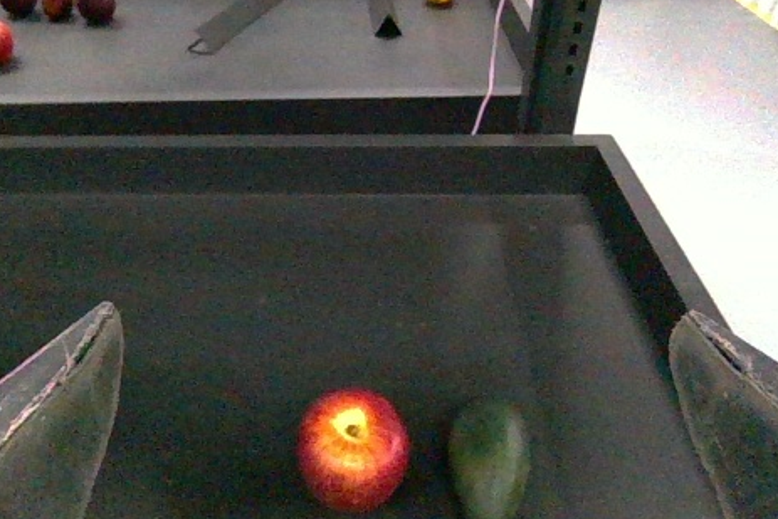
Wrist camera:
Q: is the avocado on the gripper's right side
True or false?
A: true
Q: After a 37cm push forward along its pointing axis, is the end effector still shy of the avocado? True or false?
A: false
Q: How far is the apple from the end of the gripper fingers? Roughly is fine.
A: roughly 39cm
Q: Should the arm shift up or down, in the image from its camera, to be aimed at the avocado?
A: down
